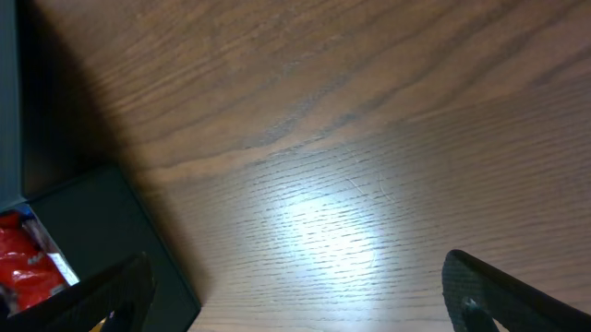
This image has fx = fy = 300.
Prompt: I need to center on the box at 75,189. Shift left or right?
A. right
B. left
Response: B.

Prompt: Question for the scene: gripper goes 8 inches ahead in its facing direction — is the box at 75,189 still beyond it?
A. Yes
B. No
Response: B.

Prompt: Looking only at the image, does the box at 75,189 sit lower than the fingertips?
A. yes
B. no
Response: B.

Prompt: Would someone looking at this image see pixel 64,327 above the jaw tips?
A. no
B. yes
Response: A.

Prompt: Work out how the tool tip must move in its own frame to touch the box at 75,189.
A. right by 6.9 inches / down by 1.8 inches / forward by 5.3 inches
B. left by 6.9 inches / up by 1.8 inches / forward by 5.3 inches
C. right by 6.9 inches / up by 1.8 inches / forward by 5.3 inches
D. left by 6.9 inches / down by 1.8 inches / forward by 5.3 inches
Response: D.

